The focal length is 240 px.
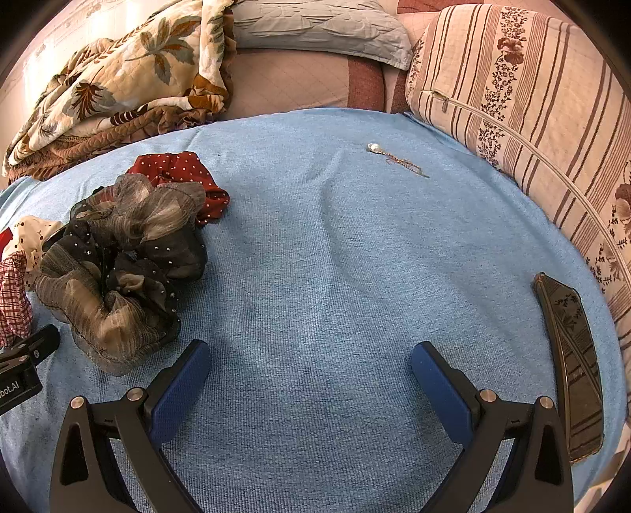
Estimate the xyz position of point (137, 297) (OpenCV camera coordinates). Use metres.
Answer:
(-0.082, 0.011, 0.092)

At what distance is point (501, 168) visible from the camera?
26.7cm

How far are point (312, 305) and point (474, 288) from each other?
0.111 m

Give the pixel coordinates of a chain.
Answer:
(394, 158)

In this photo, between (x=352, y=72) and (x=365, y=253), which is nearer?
(x=365, y=253)

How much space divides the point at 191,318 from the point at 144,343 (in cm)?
3.1

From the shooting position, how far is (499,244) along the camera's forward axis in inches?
6.85

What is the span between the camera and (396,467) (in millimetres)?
73

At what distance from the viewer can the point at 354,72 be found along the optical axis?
390mm

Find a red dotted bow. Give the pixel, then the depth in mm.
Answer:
(185,174), 153 mm

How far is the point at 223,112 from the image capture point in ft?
1.262

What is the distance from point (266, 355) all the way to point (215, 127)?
1.291 ft

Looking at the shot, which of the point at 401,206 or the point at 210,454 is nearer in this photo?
the point at 210,454

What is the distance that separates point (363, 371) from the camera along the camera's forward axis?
0.341 ft

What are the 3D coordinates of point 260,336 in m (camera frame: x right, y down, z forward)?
(-0.025, 0.031, 0.113)

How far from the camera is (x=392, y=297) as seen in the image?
132 mm

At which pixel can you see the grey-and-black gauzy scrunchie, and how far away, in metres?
[118,268], 0.090 metres

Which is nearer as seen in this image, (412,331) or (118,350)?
(118,350)

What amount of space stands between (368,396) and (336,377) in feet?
0.057

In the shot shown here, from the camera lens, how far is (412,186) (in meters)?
0.220
